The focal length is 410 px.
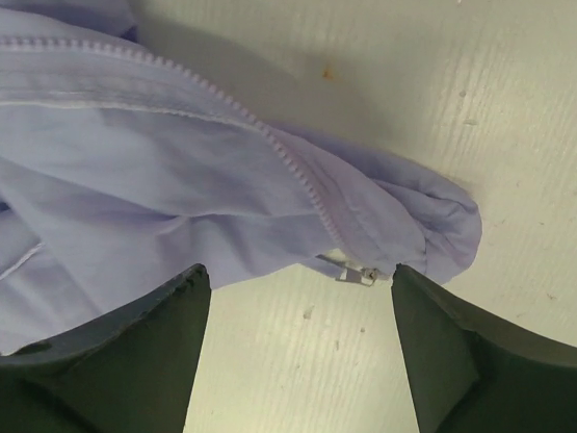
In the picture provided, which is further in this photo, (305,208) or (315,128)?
(315,128)

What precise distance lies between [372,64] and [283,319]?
0.523 feet

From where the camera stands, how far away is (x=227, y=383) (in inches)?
11.52

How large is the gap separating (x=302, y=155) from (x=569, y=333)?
0.617 ft

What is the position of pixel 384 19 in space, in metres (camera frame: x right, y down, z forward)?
(0.043, -0.088, 0.179)

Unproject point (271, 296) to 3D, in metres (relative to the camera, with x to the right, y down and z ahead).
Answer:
(-0.010, 0.050, 0.253)

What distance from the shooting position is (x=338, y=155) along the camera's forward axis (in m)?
0.205

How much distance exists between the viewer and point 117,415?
0.252 feet

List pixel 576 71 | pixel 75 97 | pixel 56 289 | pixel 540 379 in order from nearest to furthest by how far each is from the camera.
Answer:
pixel 540 379
pixel 75 97
pixel 576 71
pixel 56 289

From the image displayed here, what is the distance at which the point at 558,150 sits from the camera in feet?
0.608

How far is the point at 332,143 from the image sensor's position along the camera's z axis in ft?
0.670

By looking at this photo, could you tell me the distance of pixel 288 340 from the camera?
26.5 centimetres

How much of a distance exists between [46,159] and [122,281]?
2.27 inches

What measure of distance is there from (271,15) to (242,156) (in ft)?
0.239

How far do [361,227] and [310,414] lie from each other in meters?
0.174

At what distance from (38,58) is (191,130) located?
55mm

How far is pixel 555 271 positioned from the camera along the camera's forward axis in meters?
0.209

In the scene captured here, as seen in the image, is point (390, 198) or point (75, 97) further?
point (390, 198)

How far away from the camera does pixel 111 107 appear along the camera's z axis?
0.497 feet

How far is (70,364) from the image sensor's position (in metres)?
0.062

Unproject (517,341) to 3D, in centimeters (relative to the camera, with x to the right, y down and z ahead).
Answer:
(4.5, 2.5, 7.7)

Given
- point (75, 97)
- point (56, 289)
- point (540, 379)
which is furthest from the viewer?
point (56, 289)

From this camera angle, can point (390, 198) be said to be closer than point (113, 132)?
No
